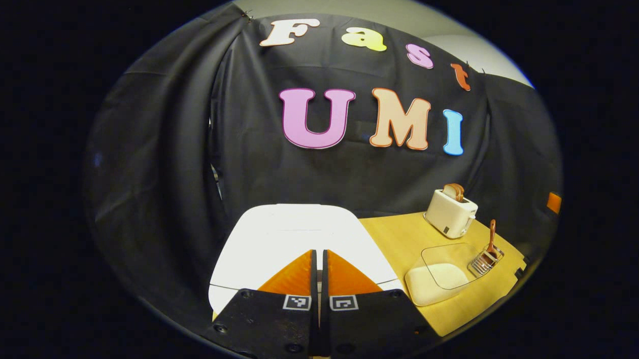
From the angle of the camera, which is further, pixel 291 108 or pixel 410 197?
pixel 410 197

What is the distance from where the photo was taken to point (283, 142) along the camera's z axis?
0.637 metres

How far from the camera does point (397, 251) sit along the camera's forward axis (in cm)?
44.3

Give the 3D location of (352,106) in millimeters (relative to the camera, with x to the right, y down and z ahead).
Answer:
(134, -339, 593)

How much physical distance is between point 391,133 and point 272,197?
60.8 cm

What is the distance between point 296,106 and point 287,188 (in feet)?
1.301

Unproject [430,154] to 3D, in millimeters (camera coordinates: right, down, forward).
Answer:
(545, -144, 657)

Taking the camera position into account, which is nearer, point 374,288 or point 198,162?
point 374,288

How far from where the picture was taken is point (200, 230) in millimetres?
492

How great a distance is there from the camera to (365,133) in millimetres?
631

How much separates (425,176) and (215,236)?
1.055m

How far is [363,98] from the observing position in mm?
577

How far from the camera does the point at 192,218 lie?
46.3 cm

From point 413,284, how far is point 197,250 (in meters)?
0.770

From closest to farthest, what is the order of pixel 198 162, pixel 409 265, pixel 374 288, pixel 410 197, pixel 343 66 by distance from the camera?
pixel 374 288
pixel 409 265
pixel 198 162
pixel 343 66
pixel 410 197

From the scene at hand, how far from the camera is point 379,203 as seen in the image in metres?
0.760

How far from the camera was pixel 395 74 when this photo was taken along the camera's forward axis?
52.9 cm
